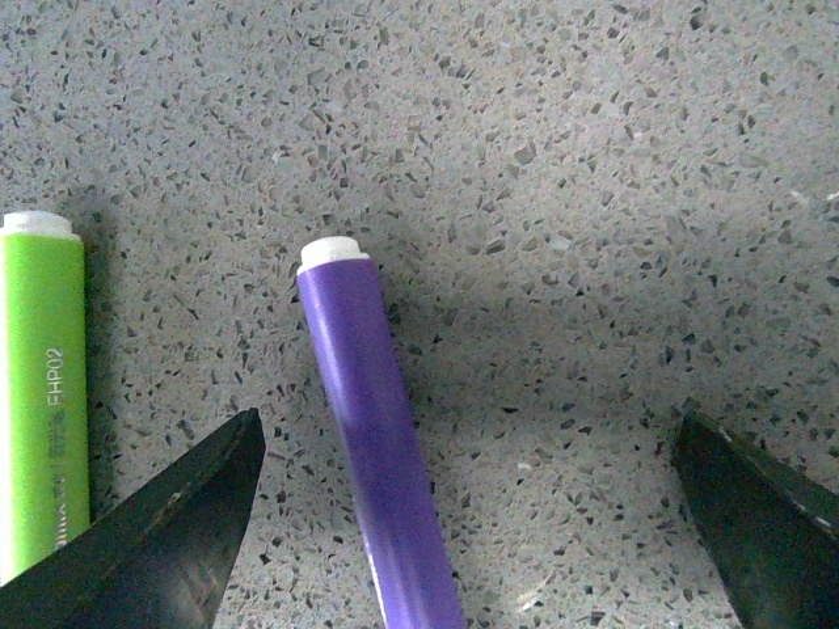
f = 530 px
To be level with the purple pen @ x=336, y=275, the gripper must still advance 0.4 inches.
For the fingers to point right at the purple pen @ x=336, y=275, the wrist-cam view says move up.
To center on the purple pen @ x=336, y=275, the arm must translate left.
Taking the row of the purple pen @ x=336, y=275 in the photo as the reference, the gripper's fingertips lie below it.
